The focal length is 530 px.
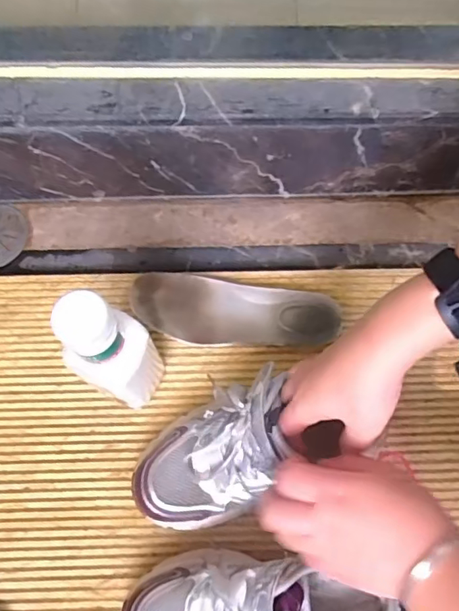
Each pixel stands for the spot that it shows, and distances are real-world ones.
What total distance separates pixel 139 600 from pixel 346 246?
416 mm

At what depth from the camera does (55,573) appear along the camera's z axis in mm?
485

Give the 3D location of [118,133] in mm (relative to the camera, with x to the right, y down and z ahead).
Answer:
(-103, -161, 494)

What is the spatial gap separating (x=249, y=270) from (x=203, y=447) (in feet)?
0.708

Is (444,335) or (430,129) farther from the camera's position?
(430,129)

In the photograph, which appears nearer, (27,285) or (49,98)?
(49,98)

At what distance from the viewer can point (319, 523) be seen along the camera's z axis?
1.171ft

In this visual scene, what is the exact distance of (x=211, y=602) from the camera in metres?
0.419

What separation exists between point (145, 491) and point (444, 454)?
0.295m

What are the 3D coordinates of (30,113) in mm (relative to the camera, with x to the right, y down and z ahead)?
(-177, -171, 470)

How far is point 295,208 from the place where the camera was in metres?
0.619

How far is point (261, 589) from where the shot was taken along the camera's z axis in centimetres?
39.5

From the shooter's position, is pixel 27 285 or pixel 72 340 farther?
pixel 27 285

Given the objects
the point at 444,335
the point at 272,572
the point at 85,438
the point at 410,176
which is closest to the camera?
the point at 444,335

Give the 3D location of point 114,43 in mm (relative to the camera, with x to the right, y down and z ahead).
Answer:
(-103, -235, 474)

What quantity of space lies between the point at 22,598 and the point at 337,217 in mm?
506

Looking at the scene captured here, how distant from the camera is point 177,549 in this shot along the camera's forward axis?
489 millimetres

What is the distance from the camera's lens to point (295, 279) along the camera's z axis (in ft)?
1.889

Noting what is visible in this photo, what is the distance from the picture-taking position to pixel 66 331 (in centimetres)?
35.3

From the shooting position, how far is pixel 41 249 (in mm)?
599

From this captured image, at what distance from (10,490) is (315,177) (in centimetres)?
44.8

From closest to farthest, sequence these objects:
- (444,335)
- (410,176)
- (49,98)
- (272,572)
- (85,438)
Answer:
(444,335) → (272,572) → (49,98) → (85,438) → (410,176)

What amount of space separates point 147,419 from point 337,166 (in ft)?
1.087
